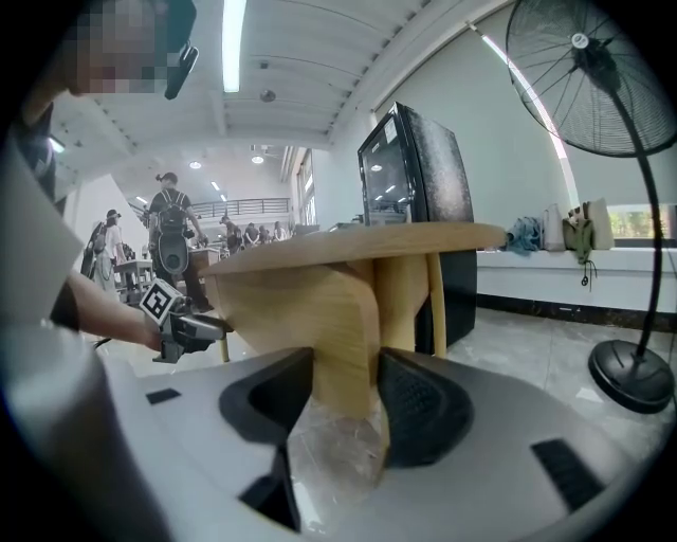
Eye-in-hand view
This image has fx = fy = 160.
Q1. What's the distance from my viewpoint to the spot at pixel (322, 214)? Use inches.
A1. 143.8 inches

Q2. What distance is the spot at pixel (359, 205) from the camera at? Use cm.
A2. 222.3 centimeters

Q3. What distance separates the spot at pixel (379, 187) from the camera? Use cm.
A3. 69.3 centimeters

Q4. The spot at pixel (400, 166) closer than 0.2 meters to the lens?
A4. no

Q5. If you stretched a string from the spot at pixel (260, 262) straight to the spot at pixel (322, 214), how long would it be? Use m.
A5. 3.805 meters

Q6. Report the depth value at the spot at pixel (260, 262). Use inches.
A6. 4.1 inches

